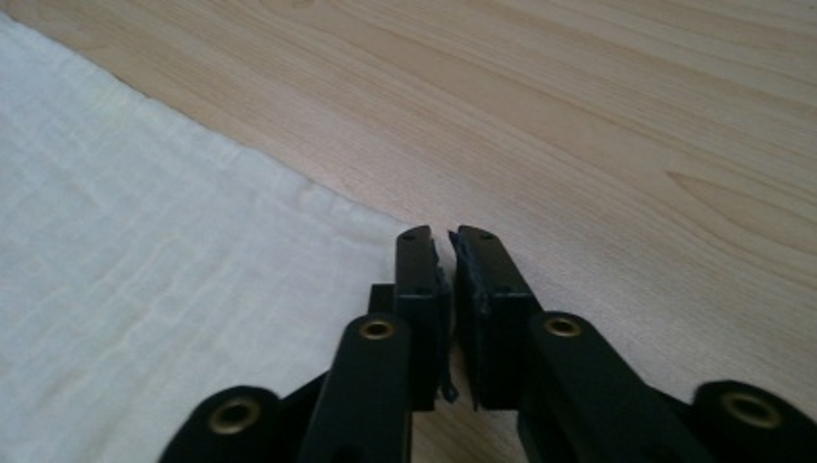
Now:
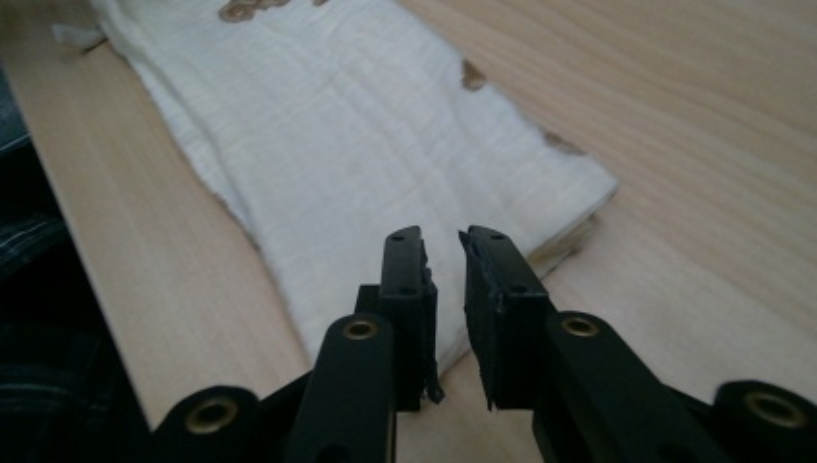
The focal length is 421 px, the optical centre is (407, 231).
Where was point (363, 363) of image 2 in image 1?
on the gripper
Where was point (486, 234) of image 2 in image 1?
on the gripper
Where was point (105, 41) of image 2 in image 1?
out of view
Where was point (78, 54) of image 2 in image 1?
out of view
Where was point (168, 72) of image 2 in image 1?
out of view
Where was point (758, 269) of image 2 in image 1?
out of view
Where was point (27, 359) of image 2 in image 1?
out of view
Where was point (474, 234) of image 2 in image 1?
on the gripper
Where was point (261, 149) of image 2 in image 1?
out of view
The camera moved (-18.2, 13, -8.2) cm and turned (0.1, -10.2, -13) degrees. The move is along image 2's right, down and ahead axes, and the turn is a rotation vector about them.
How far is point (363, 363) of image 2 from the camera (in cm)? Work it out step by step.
In image 1: it moves with the camera, so can't triangulate
Estimated depth ≈ 6.1 cm
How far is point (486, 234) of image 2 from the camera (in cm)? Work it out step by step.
In image 1: it moves with the camera, so can't triangulate
Estimated depth ≈ 9.5 cm
